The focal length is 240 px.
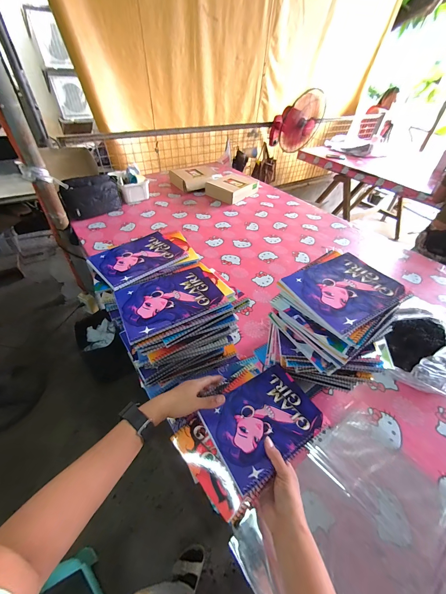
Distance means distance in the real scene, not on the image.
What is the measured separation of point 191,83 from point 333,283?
2135mm

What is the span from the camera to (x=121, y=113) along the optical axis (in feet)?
5.234

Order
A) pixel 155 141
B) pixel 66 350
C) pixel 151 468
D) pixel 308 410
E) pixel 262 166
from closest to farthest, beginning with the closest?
pixel 308 410, pixel 151 468, pixel 66 350, pixel 155 141, pixel 262 166

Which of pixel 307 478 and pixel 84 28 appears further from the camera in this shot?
pixel 84 28

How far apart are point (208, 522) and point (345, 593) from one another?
2.870 feet

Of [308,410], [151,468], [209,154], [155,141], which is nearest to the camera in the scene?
[308,410]

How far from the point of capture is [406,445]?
523mm

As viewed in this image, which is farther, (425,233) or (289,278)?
(425,233)

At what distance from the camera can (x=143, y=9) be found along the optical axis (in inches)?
53.44

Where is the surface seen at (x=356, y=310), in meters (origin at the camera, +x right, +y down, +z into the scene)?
(0.224, 0.023, 0.400)

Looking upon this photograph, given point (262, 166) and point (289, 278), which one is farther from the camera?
point (262, 166)

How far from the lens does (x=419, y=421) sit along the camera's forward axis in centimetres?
56.1

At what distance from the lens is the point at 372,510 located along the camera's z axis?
445 millimetres

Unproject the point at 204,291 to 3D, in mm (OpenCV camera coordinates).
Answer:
(-39, -12, 503)

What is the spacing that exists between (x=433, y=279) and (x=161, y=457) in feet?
4.777

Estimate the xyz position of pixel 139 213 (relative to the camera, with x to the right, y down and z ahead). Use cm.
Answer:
(-43.2, -43.6, 123.8)

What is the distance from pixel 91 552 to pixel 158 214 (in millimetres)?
1493

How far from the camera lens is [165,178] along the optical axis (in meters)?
1.693

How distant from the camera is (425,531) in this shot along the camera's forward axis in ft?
1.392

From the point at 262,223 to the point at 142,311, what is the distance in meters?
0.935

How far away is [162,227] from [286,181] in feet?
6.417

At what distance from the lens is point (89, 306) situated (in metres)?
1.385

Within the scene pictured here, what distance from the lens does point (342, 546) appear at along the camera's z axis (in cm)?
40.9
